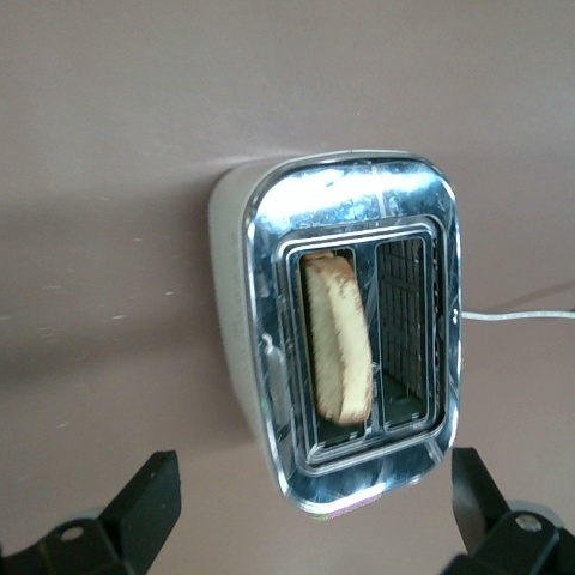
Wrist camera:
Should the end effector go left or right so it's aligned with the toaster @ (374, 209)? Right.
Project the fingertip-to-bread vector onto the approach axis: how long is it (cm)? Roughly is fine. 12 centimetres.
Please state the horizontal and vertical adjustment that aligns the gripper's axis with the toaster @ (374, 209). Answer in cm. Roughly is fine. Move 3 centimetres right and 9 centimetres up.
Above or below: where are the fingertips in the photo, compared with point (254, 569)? In the photo, the fingertips are above point (254, 569).
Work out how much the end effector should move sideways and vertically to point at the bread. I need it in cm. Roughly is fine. 1 centimetre right, 0 centimetres up.
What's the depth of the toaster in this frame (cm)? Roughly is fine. 29 centimetres.
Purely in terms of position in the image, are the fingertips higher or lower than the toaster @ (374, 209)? In the image, the fingertips appear lower than the toaster @ (374, 209).
